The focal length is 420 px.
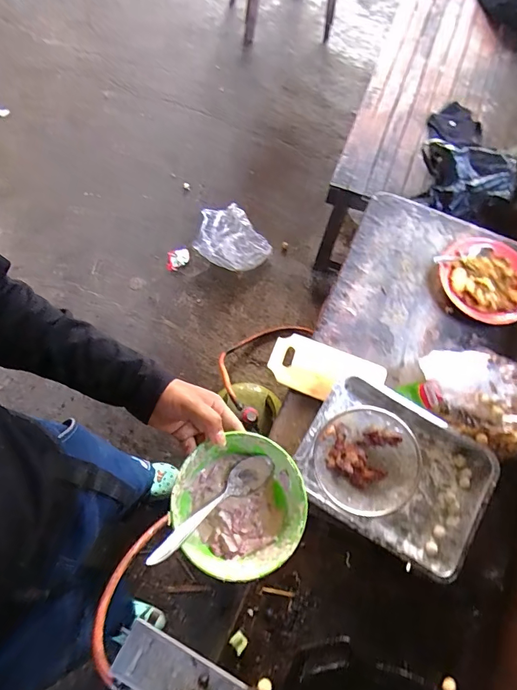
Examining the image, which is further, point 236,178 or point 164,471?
point 236,178

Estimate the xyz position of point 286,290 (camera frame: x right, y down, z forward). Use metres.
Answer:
(0.106, -0.210, 1.589)

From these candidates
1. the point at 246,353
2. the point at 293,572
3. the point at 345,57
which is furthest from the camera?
the point at 345,57

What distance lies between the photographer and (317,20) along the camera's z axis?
199.0cm

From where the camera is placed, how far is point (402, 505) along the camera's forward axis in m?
0.759

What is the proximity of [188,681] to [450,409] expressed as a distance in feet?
2.115

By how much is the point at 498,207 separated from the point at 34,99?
5.805ft

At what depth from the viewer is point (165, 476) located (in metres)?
1.322

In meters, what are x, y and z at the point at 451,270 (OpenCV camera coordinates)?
(0.435, -0.168, 0.938)

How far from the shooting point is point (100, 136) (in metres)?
1.763

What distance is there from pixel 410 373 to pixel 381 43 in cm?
171.3

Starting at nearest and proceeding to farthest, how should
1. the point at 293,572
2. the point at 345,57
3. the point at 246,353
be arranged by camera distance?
the point at 293,572 → the point at 246,353 → the point at 345,57

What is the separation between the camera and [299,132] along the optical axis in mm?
1747

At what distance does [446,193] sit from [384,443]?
0.728 m

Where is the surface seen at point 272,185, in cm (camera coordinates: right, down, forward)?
(5.9, -66.0, 172.4)

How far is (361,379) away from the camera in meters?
0.820

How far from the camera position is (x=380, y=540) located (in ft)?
2.415

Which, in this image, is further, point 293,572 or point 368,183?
point 368,183

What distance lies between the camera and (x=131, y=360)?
49.1cm

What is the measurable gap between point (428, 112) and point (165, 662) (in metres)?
1.601

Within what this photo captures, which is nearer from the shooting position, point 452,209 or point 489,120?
point 452,209

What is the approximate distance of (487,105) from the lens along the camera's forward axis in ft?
4.303

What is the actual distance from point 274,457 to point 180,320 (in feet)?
3.619
